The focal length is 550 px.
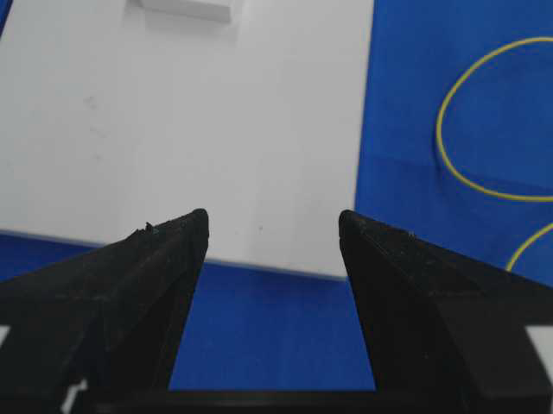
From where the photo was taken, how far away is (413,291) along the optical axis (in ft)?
0.326

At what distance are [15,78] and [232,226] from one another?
15.4 centimetres

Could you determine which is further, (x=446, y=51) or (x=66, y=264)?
(x=446, y=51)

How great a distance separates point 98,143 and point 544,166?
0.262 metres

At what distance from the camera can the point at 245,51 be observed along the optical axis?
0.329m

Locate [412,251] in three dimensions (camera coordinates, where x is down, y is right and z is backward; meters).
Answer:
(0.010, 0.031, -0.119)

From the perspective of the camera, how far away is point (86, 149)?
0.306 metres

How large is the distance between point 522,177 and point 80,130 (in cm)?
25.8

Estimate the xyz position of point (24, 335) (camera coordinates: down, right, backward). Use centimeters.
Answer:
(2.2, -4.0, -9.0)

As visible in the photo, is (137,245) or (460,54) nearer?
(137,245)

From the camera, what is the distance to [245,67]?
0.326 metres

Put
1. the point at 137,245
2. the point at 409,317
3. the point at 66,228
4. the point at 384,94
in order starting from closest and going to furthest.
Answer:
the point at 409,317 < the point at 137,245 < the point at 66,228 < the point at 384,94

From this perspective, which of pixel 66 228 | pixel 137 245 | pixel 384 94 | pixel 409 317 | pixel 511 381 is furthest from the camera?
pixel 384 94

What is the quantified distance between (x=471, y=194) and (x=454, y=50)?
98 mm

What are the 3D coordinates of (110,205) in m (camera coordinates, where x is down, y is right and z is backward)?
(0.001, -0.085, -0.297)

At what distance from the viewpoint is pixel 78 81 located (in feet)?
1.046

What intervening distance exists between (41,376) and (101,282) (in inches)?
0.87

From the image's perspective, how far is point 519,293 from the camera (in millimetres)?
95

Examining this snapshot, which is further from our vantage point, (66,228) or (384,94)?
(384,94)

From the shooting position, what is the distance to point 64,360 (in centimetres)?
8.4

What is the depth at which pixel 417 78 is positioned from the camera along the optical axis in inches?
13.48

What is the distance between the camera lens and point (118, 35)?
1.078ft
